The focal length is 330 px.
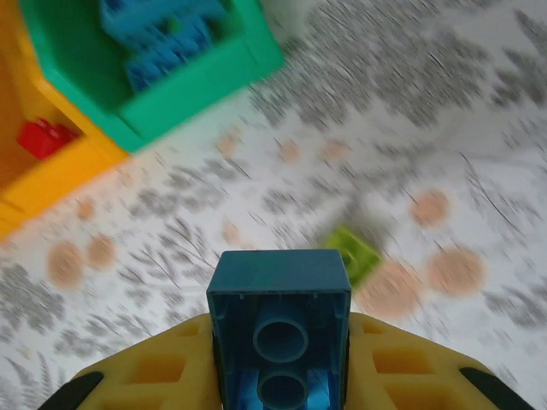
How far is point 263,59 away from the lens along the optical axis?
19.1 cm

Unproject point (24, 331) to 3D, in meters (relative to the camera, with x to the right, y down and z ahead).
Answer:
(-0.228, 0.115, 0.299)

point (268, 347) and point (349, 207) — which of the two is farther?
point (349, 207)

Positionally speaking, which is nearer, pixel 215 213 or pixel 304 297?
pixel 304 297

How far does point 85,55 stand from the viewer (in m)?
0.207

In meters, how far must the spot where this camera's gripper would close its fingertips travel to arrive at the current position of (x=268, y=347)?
0.016

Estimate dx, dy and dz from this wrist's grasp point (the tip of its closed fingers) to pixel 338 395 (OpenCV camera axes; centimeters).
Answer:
(1.3, 0.9, -1.5)

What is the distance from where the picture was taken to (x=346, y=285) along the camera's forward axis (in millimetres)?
72

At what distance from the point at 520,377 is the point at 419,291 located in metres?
0.066

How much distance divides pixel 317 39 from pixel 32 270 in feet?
1.009

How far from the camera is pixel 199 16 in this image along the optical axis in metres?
0.215

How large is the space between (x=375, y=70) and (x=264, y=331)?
0.181 m

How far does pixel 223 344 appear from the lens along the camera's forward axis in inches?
3.03

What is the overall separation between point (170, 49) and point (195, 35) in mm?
21

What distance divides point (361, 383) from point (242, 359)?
3.0 cm

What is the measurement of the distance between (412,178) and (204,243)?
0.480 ft

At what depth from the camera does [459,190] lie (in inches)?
7.48

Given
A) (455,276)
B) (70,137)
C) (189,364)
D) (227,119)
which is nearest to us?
(189,364)

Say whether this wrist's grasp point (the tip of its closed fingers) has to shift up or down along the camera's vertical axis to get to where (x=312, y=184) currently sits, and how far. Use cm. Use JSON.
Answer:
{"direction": "up", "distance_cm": 4.8}

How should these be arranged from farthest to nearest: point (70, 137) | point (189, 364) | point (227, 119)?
point (70, 137)
point (227, 119)
point (189, 364)

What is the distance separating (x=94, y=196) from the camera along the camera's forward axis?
0.275 meters

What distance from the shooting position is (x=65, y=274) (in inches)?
11.19

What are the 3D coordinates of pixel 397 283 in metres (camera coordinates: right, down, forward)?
(0.073, 0.047, 0.200)

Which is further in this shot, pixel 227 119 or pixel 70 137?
pixel 70 137

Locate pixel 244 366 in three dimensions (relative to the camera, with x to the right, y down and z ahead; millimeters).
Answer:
(-8, 40, 82)

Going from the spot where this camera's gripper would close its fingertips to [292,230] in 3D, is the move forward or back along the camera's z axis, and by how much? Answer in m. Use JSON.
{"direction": "forward", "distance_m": 0.128}

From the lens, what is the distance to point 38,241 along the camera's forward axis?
295mm
